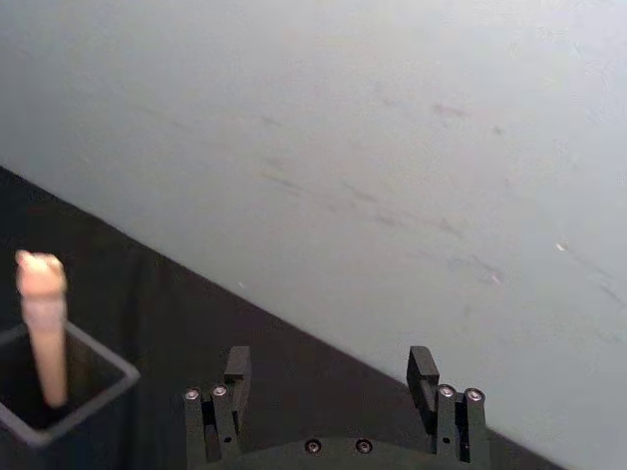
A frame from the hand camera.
**Question:** please estimate depth for the point at (279, 344)
In mm, please.
**Answer:** 443 mm

**Question:** How far away does the spoon handle @ (43, 324) sit from the point where this was shot in mm?
**Answer:** 191 mm

**Question:** Judging from the image, how far is the point at (245, 267) from the point at (410, 263) in mm?
**Answer:** 207 mm

**Question:** Report the depth value at the point at (245, 267). In mm, please.
**Answer:** 502 mm

**Question:** is the point at (337, 14) closer than 160 mm to the camera
Write 1 for yes and 0 for no.
**Answer:** 0

**Question:** the point at (410, 263) vs the point at (561, 121), which is further away
**Answer:** the point at (410, 263)

**Question:** Find the distance between the point at (224, 68) and the camera. In mm, please.
**Answer:** 443 mm

**Question:** How far from the camera would you say the point at (476, 154) is in mm?
**Answer:** 367 mm

